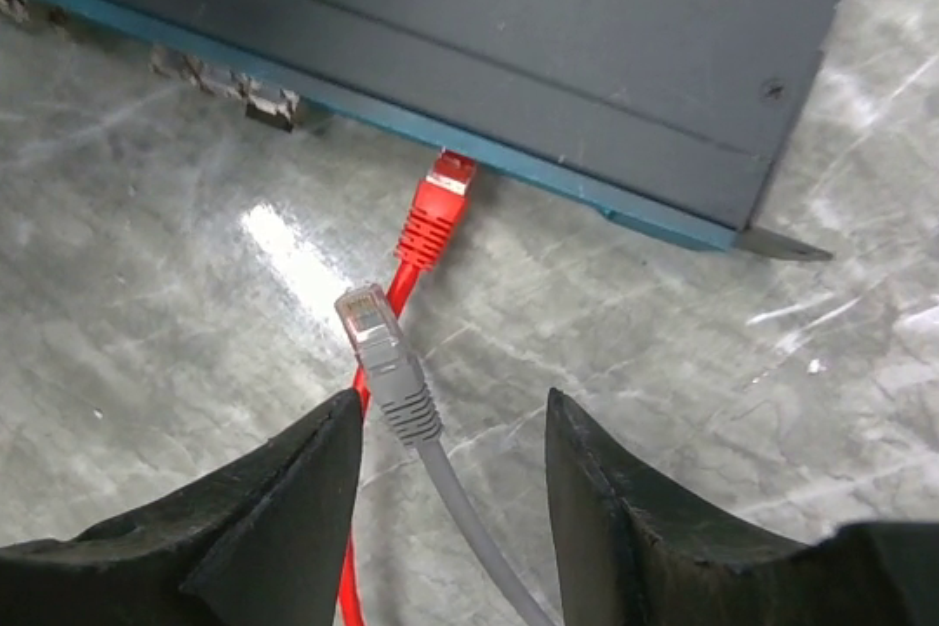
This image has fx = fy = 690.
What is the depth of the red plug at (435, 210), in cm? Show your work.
Actual size ≈ 1.3 cm
Edges: (412, 202), (458, 219)
Apparent size = sqrt((458 - 412)^2 + (219 - 202)^2) = 49 px
Distance from the camera = focal length * actual size / apparent size = 690 * 1.3 / 49 = 18.3 cm
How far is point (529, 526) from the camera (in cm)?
20.7
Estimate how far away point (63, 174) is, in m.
0.209
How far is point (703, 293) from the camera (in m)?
0.195
